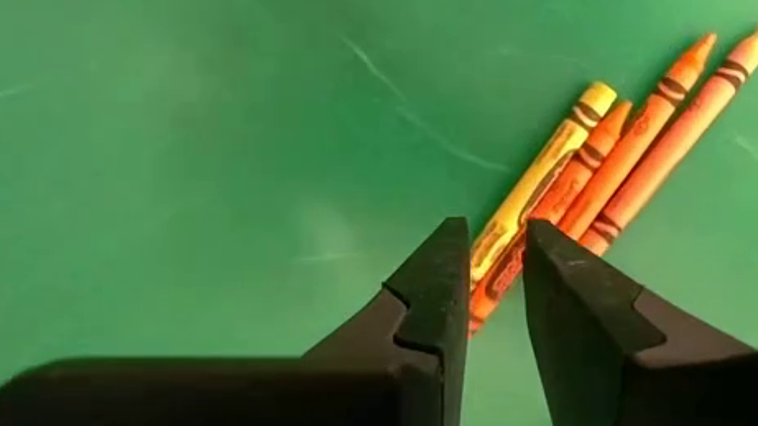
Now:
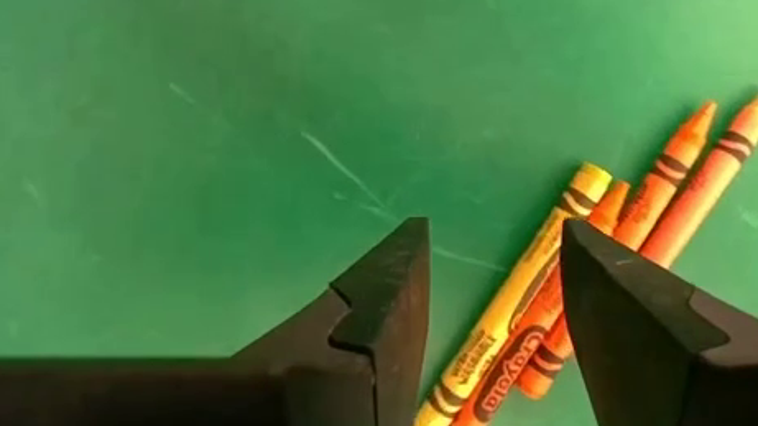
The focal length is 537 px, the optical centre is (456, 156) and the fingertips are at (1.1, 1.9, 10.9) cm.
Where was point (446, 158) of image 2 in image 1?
[471, 72]
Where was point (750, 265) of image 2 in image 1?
[738, 186]
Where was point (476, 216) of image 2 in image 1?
[494, 123]
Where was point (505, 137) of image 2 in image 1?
[524, 57]
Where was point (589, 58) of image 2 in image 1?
out of view
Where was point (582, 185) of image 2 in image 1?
[591, 99]
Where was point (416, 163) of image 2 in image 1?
[445, 76]
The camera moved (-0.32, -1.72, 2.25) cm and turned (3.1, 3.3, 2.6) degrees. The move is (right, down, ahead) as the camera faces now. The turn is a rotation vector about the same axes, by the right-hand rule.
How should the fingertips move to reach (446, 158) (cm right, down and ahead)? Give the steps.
In image 1: (471, 72)
Lens distortion: small
Corrected for the turn = (471, 72) rotated by (-3.1, -3.3, -2.6) degrees = (437, 102)
Disparity in y = 102 - 158 = -56 px
Pixels from centre = 102 - 156 = -54 px
Depth = (focal length * move down - pixels from centre * move ahead) / disparity = (537 * (-1.72) - (-54) * 2.25) / (-56) = (-923.64 - (-121.5)) / (-56) = -802.14 / (-56) = 14.3 cm
Right of the camera = (x - centre x) * depth / focal length = (446 - 456) * 14.3 / 537 = -0.3 cm
Down from the camera = (y - centre y) * depth / focal length = (158 - 156) * 14.3 / 537 = 0.1 cm
Offset = (right, down, depth) - fingertips = (-0.3, 0.1, 14.3) - (1.1, 1.9, 10.9) = (-1.4, -1.8, 3.4) cm
Would the fingertips close on that exact spot? no
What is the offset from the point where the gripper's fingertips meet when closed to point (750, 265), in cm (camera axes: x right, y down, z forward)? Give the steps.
In image 1: (738, 186)
Lens distortion: small
Corrected for the turn = (738, 186) rotated by (-3.1, -3.3, -2.6) degrees = (702, 202)
Disparity in y = 202 - 265 = -63 px
Pixels from centre = 202 - 156 = 46 px
Depth = (focal length * move down - pixels from centre * move ahead) / disparity = (537 * (-1.72) - 46 * 2.25) / (-63) = (-923.64 - 103.5) / (-63) = -1027.14 / (-63) = 16.3 cm
Right of the camera = (x - centre x) * depth / focal length = (750 - 456) * 16.3 / 537 = 8.9 cm
Down from the camera = (y - centre y) * depth / focal length = (265 - 156) * 16.3 / 537 = 3.3 cm
Offset = (right, down, depth) - fingertips = (8.9, 3.3, 16.3) - (1.1, 1.9, 10.9) = (7.8, 1.4, 5.4) cm
Would the fingertips close on that exact spot? no
